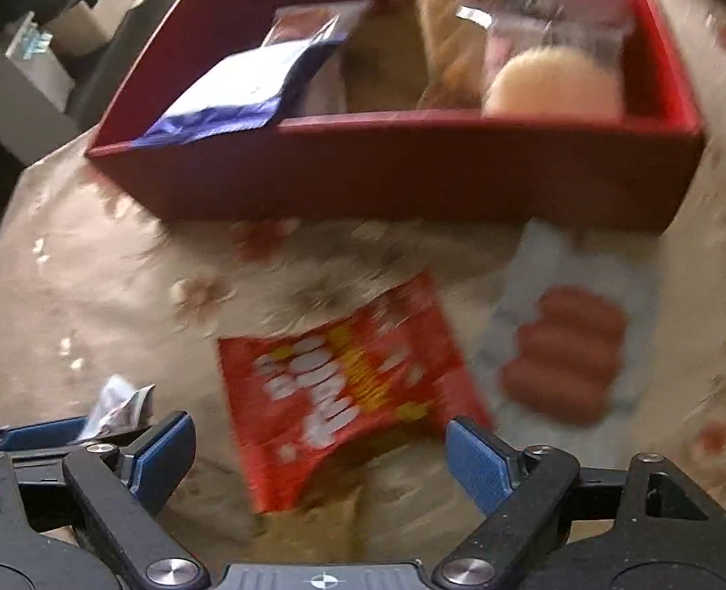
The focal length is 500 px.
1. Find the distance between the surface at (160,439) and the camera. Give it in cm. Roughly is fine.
10 cm
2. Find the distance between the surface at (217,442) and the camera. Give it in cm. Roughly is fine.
21 cm
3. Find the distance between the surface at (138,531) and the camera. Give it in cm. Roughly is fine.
6 cm
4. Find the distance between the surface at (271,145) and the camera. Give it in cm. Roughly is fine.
19 cm
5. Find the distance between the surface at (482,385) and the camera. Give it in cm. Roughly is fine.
19 cm
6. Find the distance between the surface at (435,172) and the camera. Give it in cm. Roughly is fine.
19 cm
